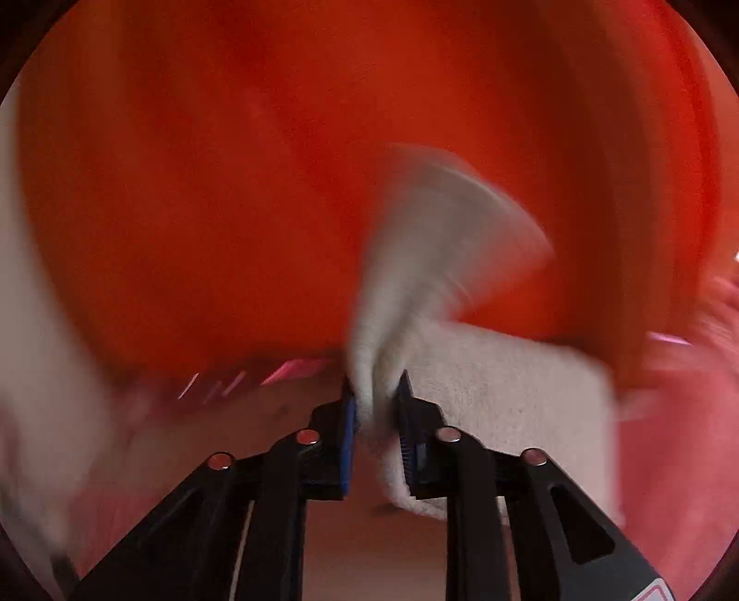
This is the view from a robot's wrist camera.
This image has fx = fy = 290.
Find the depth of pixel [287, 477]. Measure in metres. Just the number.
0.060
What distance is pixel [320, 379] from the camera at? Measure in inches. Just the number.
16.6
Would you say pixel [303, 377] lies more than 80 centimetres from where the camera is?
no
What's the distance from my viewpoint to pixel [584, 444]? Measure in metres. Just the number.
0.215
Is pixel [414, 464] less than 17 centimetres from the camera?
yes
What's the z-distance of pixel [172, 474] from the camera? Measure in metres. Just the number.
0.348
